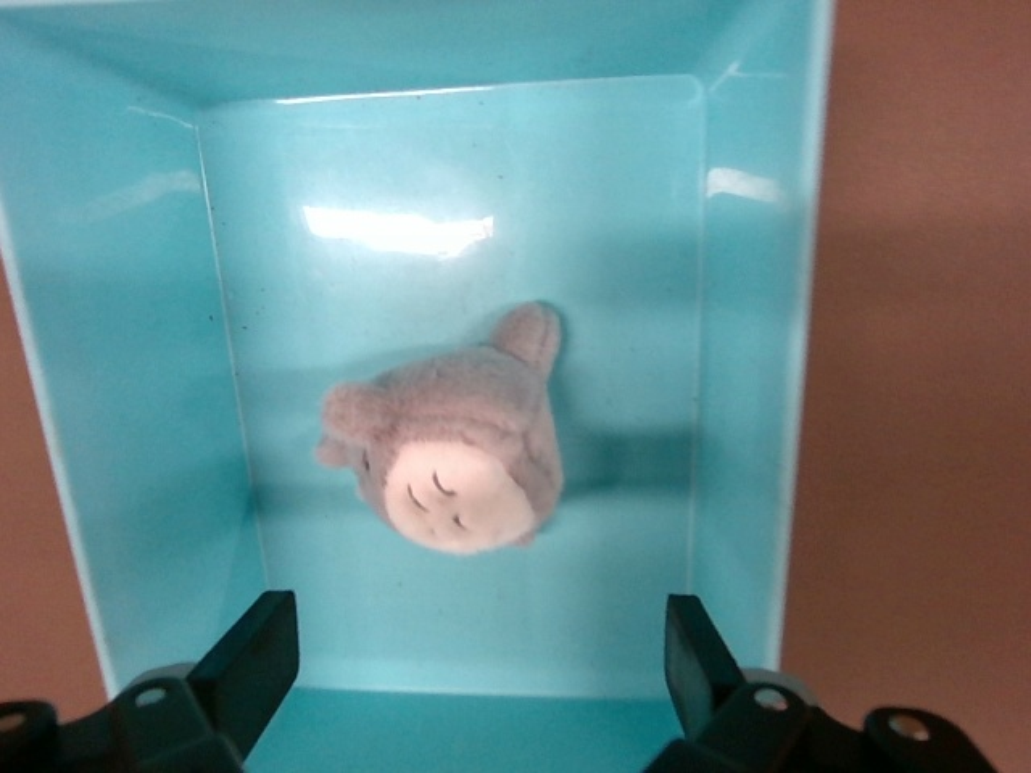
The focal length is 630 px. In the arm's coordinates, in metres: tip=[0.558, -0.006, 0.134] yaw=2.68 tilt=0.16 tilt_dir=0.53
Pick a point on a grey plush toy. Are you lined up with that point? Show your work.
Grey plush toy: pixel (451, 451)
Spot straight below the gripper: (506, 529)
Error right in the picture ~ -0.017 m
Error up in the picture ~ 0.032 m
Picture right, in the arm's axes = (cos(yaw), sin(yaw)) = (cos(2.68), sin(2.68)) = (-0.895, 0.445)
Picture up, in the arm's axes = (-sin(yaw), cos(yaw)) = (-0.445, -0.895)
Move = error right * picture right + error up * picture up = -0.017 * (-0.895, 0.445) + 0.032 * (-0.445, -0.895) = (0.001, -0.036) m
New position = tip + move = (0.558, -0.006) + (0.001, -0.036) = (0.559, -0.042) m
Length of the move = sqrt(0.001**2 + (-0.036)**2) = 0.036 m
Lined up (within 0.02 m)? 0.036 >= 0.02, so no
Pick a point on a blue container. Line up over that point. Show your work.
Blue container: pixel (129, 321)
Spot straight below the gripper: (506, 529)
Error right in the picture ~ -0.143 m
Error up in the picture ~ 0.076 m
Picture right, in the arm's axes = (cos(yaw), sin(yaw)) = (cos(2.68), sin(2.68)) = (-0.895, 0.445)
Picture up, in the arm's axes = (-sin(yaw), cos(yaw)) = (-0.445, -0.895)
Move = error right * picture right + error up * picture up = -0.143 * (-0.895, 0.445) + 0.076 * (-0.445, -0.895) = (0.094, -0.132) m
New position = tip + move = (0.558, -0.006) + (0.094, -0.132) = (0.652, -0.138) m
Length of the move = sqrt(0.094**2 + (-0.132)**2) = 0.162 m
Lined up before the move (within 0.02 m)? 0.162 >= 0.02, so no
